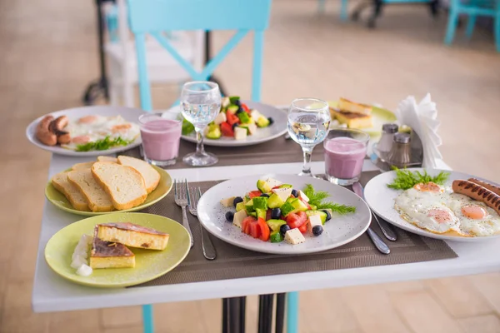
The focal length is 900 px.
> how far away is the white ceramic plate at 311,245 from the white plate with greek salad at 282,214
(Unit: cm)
6.4 centimetres
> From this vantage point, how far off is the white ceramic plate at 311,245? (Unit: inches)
51.1 inches
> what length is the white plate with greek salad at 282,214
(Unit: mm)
258 millimetres
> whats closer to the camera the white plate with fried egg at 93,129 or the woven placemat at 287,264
The woven placemat
